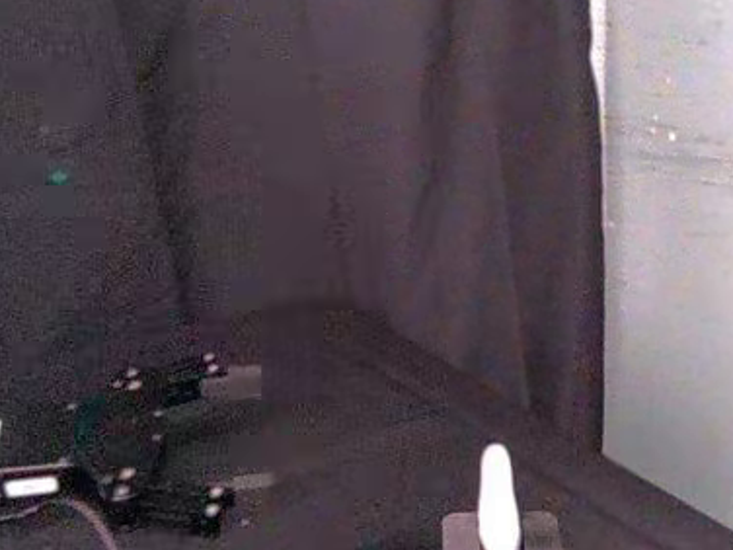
Q: Tell me how far into the scene pixel [529, 36] sits, measured from the camera.
A. 0.832m
B. 0.267m
C. 0.570m
D. 0.390m
A: A. 0.832m
Q: Given pixel [125, 238] and pixel [379, 480], return the one closer to the camera.
A. pixel [379, 480]
B. pixel [125, 238]
A: A. pixel [379, 480]
Q: what depth is pixel [474, 55] at
A. 0.566m
B. 0.848m
A: B. 0.848m
Q: Please tell me the depth of pixel [349, 205] as seen from the camera.
A. 0.900m
B. 0.431m
C. 0.623m
D. 0.299m
A: A. 0.900m
